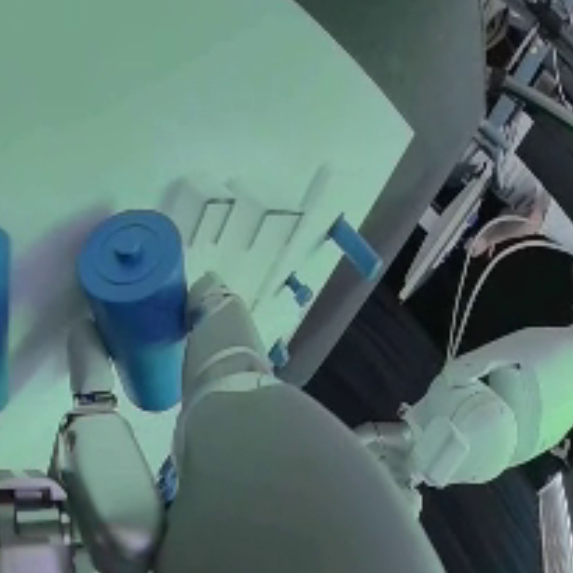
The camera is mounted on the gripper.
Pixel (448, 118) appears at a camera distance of 44.6 cm.
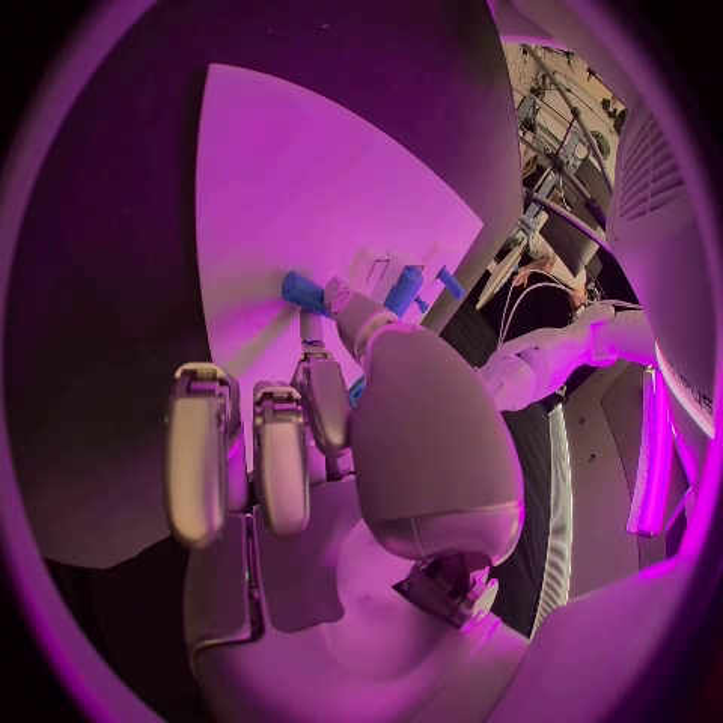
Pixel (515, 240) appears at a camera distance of 113.7 cm.
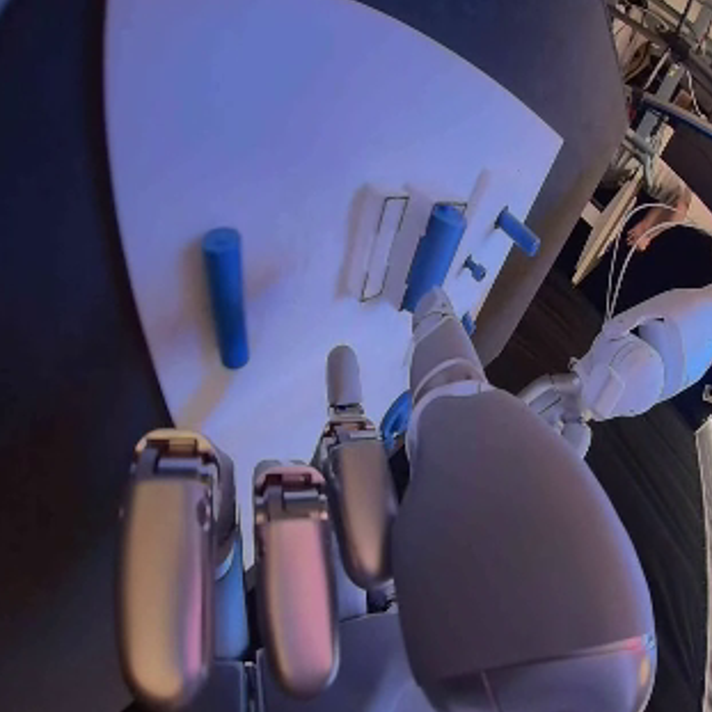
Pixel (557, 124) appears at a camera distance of 24.8 cm.
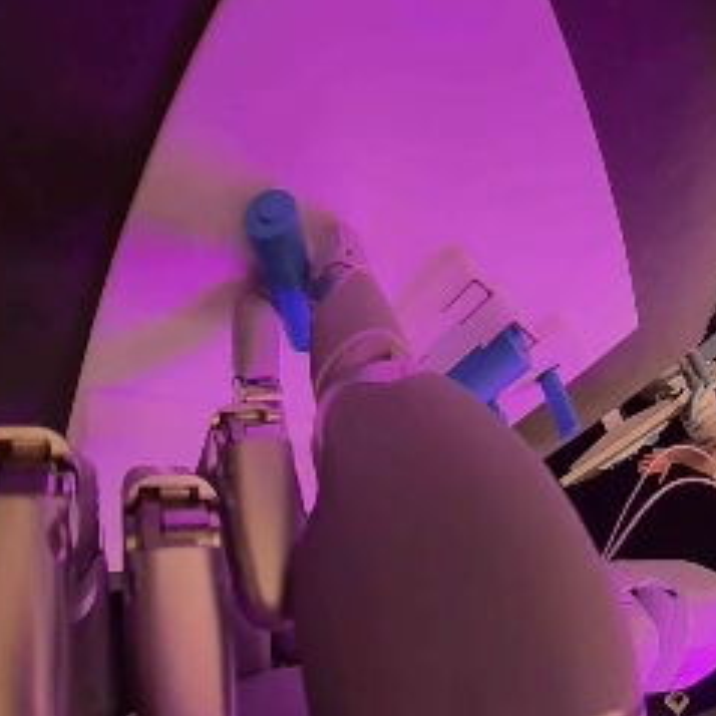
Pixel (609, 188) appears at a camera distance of 16.6 cm.
